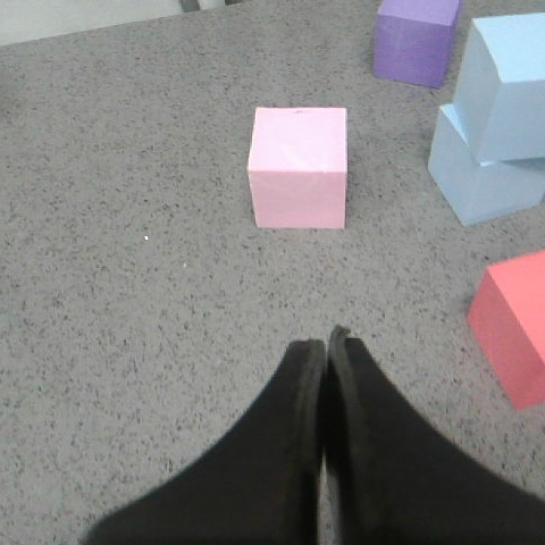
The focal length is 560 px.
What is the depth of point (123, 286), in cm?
36.8
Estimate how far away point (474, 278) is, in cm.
36.5
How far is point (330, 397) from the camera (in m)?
0.111
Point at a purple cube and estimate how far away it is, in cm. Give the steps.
Location: (416, 31)
Opposite edges: (374, 33), (453, 44)
Apparent size = sqrt((453 - 374)^2 + (44 - 33)^2) = 80 px
True size: about 6.4 cm
Distance = focal length * true size / apparent size = 560 * 6.4 / 80 = 44.8 cm
